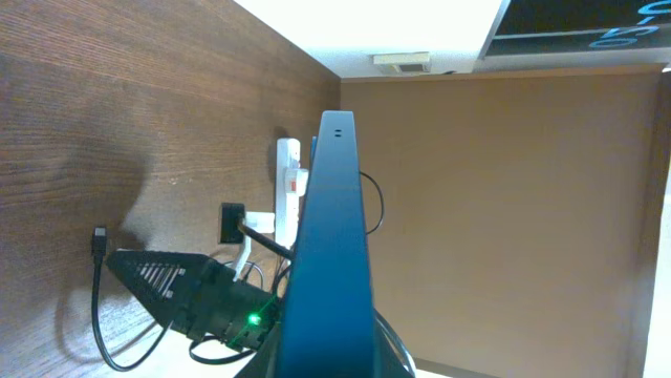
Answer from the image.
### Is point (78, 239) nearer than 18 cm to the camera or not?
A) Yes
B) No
B) No

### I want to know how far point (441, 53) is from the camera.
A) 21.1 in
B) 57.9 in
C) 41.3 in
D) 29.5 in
D) 29.5 in

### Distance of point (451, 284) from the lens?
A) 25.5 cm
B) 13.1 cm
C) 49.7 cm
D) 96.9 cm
D) 96.9 cm

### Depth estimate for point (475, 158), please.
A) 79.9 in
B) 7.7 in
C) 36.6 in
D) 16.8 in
C) 36.6 in

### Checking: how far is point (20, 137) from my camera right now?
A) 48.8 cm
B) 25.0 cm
B) 25.0 cm

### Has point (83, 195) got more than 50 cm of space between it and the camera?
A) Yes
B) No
B) No

